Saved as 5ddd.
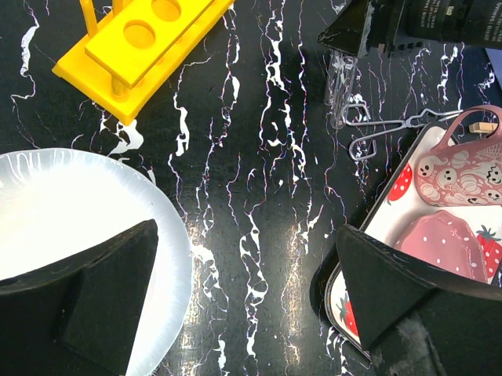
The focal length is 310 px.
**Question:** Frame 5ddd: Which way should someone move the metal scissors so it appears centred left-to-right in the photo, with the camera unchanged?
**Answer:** left

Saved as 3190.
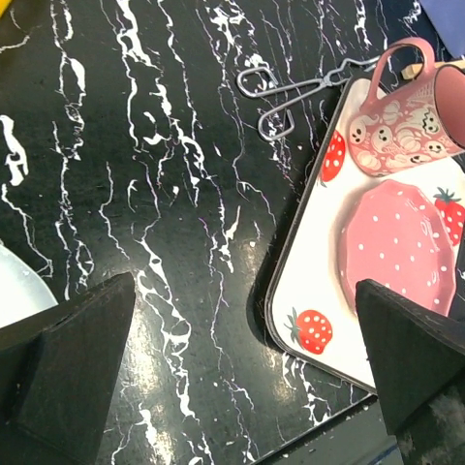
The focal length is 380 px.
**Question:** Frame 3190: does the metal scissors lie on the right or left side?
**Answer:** right

